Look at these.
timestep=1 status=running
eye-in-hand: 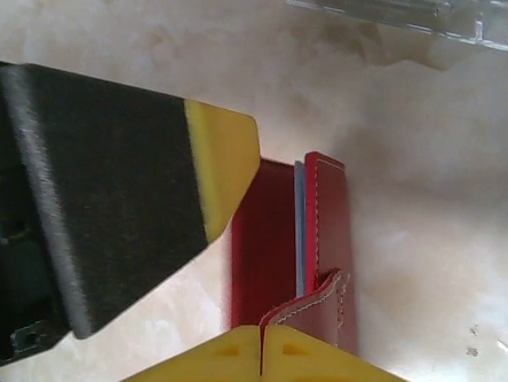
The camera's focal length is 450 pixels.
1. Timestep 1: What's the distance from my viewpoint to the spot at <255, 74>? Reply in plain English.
Roughly 0.239 meters.
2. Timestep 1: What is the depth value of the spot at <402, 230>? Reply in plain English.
Close to 0.200 meters.
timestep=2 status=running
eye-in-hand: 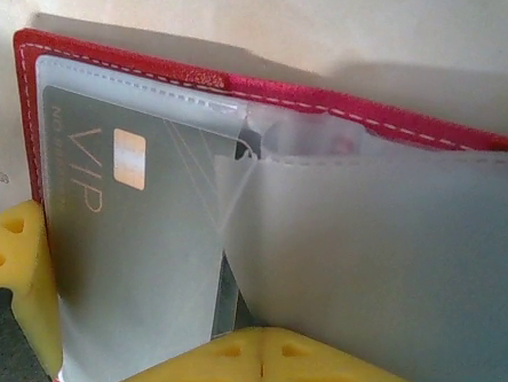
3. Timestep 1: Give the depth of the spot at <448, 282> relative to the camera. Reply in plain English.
0.190 meters, roughly.
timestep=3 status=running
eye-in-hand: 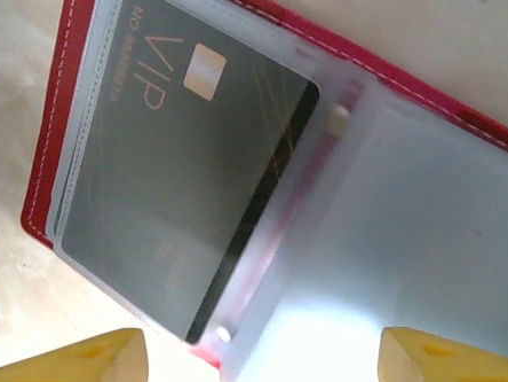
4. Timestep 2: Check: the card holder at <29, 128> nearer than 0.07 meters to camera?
No
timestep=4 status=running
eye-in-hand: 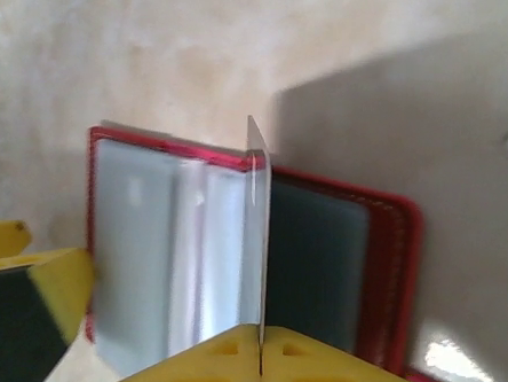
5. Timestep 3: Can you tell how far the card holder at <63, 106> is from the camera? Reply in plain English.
Looks like 0.130 meters.
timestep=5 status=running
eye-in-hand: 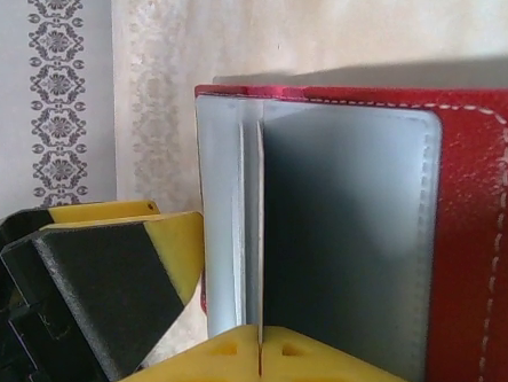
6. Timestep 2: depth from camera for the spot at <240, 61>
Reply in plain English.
0.081 meters or so.
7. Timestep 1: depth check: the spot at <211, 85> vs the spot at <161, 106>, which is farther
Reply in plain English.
The spot at <211, 85>, by depth.
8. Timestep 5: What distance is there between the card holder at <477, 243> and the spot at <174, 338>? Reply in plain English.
Best guess: 0.256 meters.
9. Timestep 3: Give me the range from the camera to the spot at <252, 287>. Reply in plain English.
Looks like 0.123 meters.
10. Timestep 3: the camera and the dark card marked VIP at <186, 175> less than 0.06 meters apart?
No
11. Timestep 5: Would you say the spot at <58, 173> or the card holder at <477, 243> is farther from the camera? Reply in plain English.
The spot at <58, 173> is the farther one.
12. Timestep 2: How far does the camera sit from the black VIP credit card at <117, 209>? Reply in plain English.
It's 0.098 meters away.
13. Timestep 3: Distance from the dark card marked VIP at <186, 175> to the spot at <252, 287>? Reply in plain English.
Best guess: 0.035 meters.
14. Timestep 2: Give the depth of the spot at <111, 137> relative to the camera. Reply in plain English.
Its depth is about 0.093 meters.
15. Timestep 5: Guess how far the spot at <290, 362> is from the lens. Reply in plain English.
0.075 meters.
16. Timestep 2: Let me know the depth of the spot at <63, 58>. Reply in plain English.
I'd say 0.097 meters.
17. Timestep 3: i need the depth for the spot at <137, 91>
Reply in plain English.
Close to 0.114 meters.
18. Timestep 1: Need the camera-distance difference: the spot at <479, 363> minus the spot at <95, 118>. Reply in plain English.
0.093 meters.
